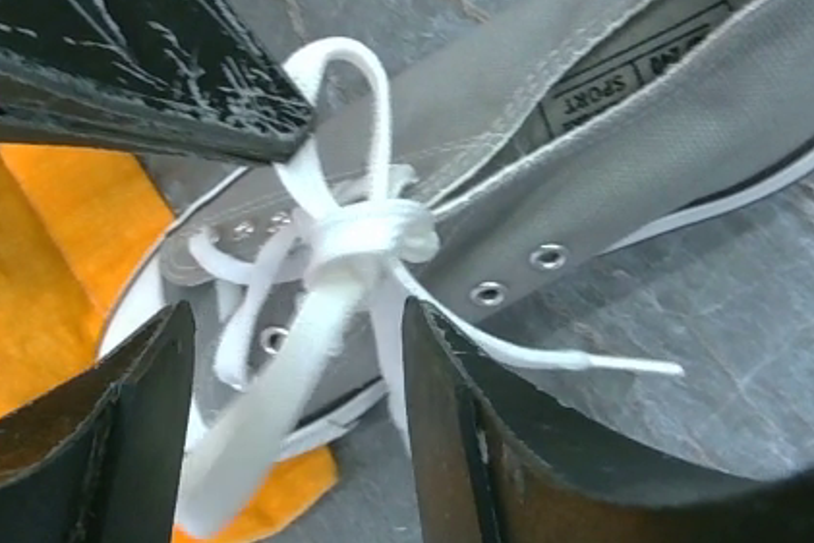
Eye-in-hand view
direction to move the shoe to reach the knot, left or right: left
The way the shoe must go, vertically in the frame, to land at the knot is down.
